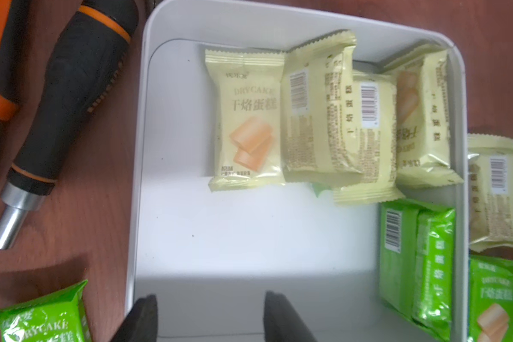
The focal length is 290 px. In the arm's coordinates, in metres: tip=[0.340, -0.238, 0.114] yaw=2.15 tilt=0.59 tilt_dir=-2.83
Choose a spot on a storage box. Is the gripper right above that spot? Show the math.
Storage box: pixel (217, 247)
Spot straight below the gripper: (188, 234)
Gap right in the image ~ 0.020 m
Gap up in the image ~ -0.008 m
Image right, in the arm's axes = (cos(yaw), sin(yaw)) = (cos(2.15), sin(2.15)) = (-0.547, 0.837)
Image up, in the arm's axes = (-sin(yaw), cos(yaw)) = (-0.837, -0.547)
Move = gap right * image right + gap up * image up = 0.020 * (-0.547, 0.837) + (-0.008) * (-0.837, -0.547) = (-0.004, 0.021) m
Target = tip + move = (0.340, -0.238) + (-0.004, 0.021) = (0.336, -0.217) m
Distance to move = sqrt((-0.004)**2 + 0.021**2) = 0.021 m
Lined up (within 0.02 m)? 0.021 >= 0.02, so no
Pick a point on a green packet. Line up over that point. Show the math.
Green packet: pixel (43, 326)
Spot straight below the gripper: (188, 234)
Gap right in the image ~ -0.083 m
Gap up in the image ~ -0.041 m
Image right, in the arm's axes = (cos(yaw), sin(yaw)) = (cos(2.15), sin(2.15)) = (-0.547, 0.837)
Image up, in the arm's axes = (-sin(yaw), cos(yaw)) = (-0.837, -0.547)
Move = gap right * image right + gap up * image up = -0.083 * (-0.547, 0.837) + (-0.041) * (-0.837, -0.547) = (0.080, -0.047) m
Target = tip + move = (0.340, -0.238) + (0.080, -0.047) = (0.420, -0.285) m
Distance to move = sqrt(0.080**2 + (-0.047)**2) = 0.093 m
Lined up already (within 0.02 m)? 0.093 >= 0.02, so no
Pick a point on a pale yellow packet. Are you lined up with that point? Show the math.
Pale yellow packet: pixel (246, 74)
Spot straight below the gripper: (188, 234)
Gap right in the image ~ 0.037 m
Gap up in the image ~ 0.101 m
Image right, in the arm's axes = (cos(yaw), sin(yaw)) = (cos(2.15), sin(2.15)) = (-0.547, 0.837)
Image up, in the arm's axes = (-sin(yaw), cos(yaw)) = (-0.837, -0.547)
Move = gap right * image right + gap up * image up = 0.037 * (-0.547, 0.837) + 0.101 * (-0.837, -0.547) = (-0.105, -0.024) m
Target = tip + move = (0.340, -0.238) + (-0.105, -0.024) = (0.235, -0.262) m
Distance to move = sqrt((-0.105)**2 + (-0.024)**2) = 0.108 m
Lined up (within 0.02 m)? 0.108 >= 0.02, so no
